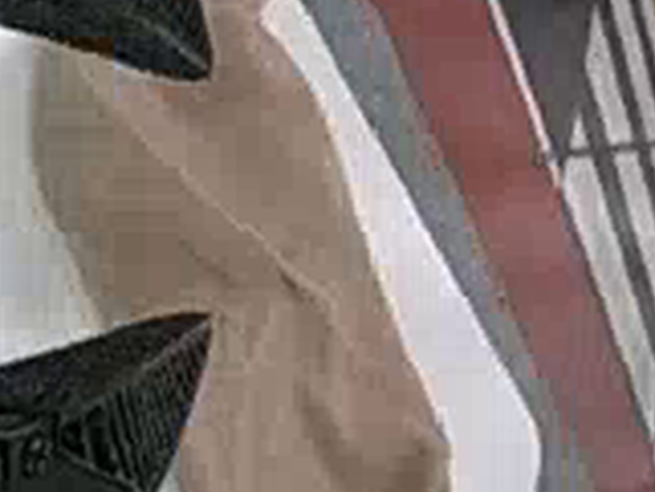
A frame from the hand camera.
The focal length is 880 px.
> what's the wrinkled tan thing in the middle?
it looks like a piece of cloth.
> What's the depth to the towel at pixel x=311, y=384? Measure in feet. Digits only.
1.8
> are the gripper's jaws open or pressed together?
they're open, with a clear gap between them.
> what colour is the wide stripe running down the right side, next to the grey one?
it's a dull red.
